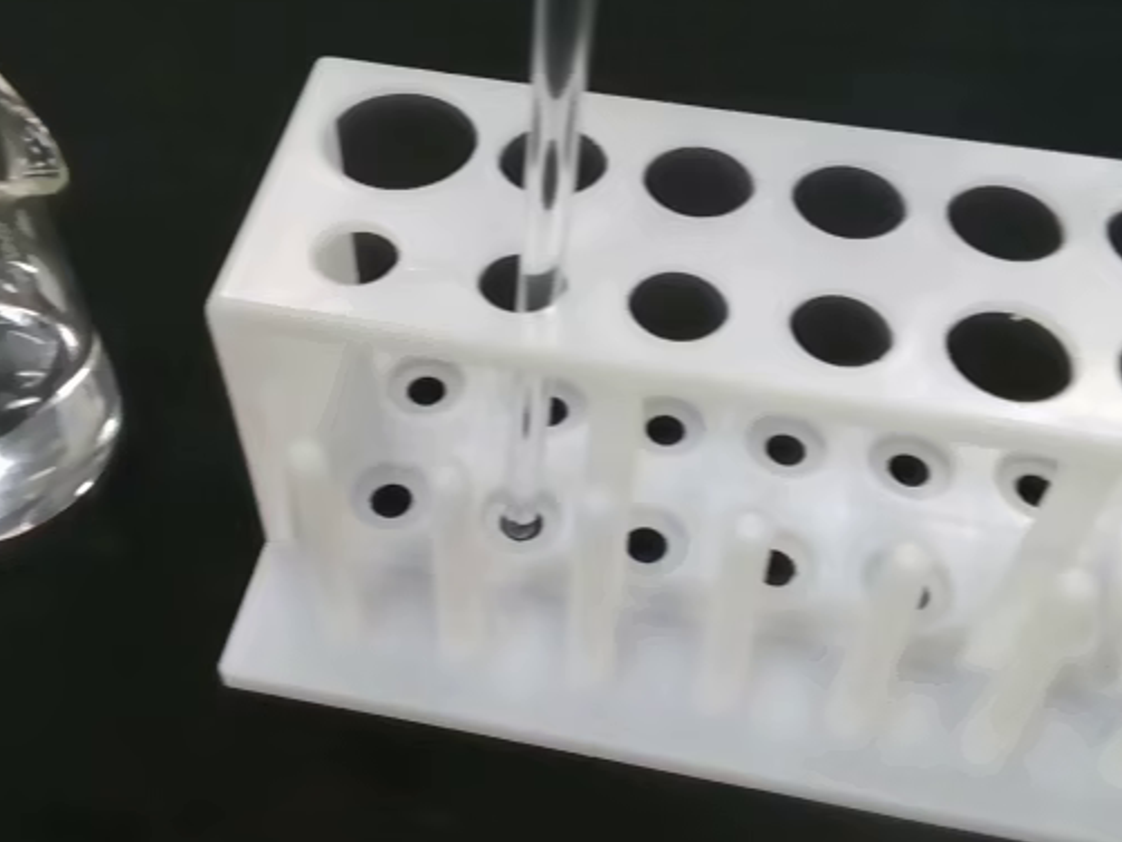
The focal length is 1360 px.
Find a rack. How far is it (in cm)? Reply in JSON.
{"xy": [745, 461], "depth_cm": 32.0}
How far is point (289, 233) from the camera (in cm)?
25.2
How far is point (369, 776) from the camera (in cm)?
27.7
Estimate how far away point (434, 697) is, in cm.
28.2
